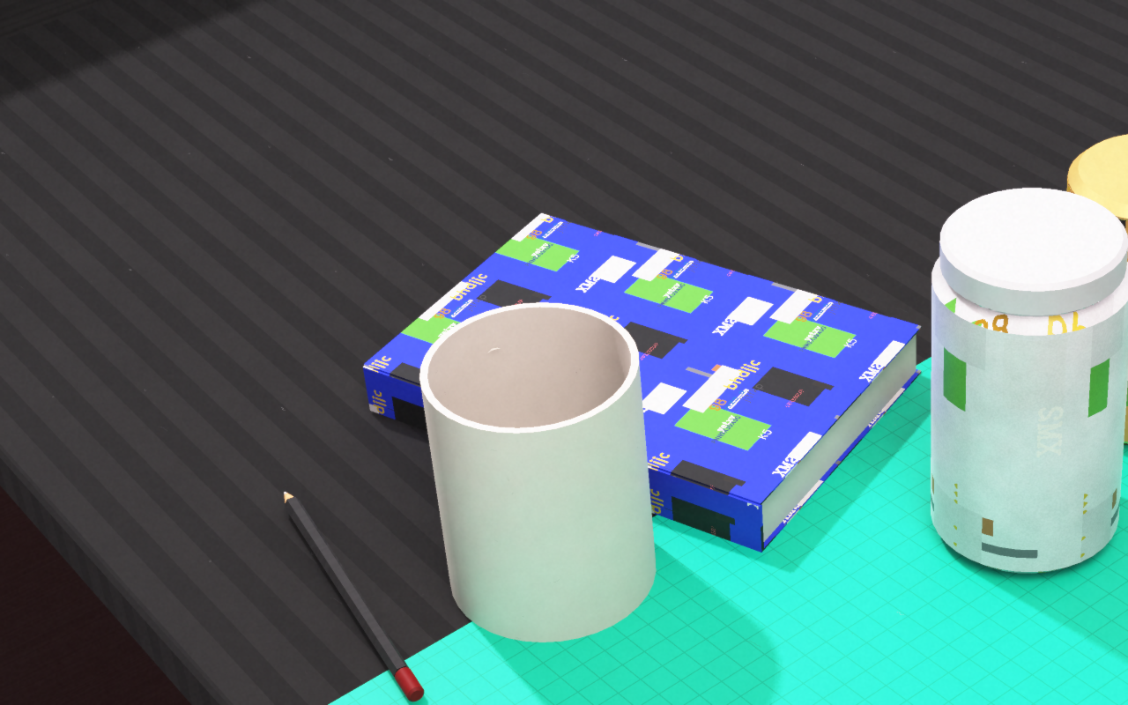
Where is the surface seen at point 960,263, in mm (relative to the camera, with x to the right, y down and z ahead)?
(150, -34, 906)

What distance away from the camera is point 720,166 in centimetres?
125.3

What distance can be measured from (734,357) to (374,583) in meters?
0.192

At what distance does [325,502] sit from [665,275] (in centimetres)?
19.8

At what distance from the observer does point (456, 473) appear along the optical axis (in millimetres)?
931

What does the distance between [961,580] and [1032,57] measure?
1.438 ft

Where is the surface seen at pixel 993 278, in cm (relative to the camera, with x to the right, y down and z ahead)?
(16.1, -2.8, 89.6)

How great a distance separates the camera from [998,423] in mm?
926

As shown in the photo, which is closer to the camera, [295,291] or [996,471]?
[996,471]

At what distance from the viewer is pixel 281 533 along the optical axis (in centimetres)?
103.8

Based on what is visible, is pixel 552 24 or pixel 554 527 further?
pixel 552 24

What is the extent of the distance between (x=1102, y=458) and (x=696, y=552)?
0.565 ft

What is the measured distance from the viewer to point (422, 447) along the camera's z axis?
107.9 centimetres

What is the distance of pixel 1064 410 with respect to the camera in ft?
3.014

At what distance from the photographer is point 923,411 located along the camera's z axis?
1.066 metres

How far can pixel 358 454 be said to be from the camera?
1079mm

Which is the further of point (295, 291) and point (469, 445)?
point (295, 291)

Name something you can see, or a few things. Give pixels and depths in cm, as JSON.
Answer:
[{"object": "pencil", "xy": [354, 600], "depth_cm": 98.5}, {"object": "mug", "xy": [543, 489], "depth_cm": 91.9}]
